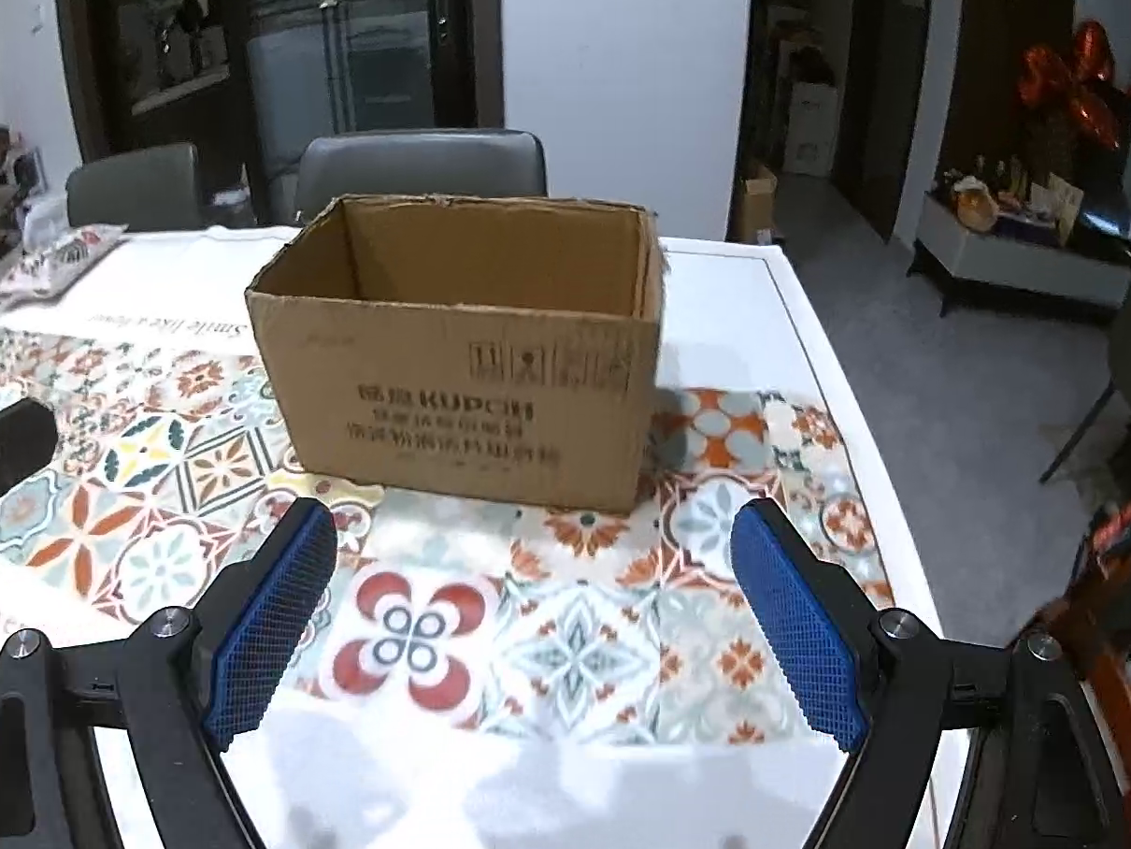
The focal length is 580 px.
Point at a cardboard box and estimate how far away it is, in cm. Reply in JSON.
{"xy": [444, 344], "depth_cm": 29.6}
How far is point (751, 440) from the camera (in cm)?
41.5
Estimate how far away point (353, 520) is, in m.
0.36
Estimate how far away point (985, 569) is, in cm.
100.3
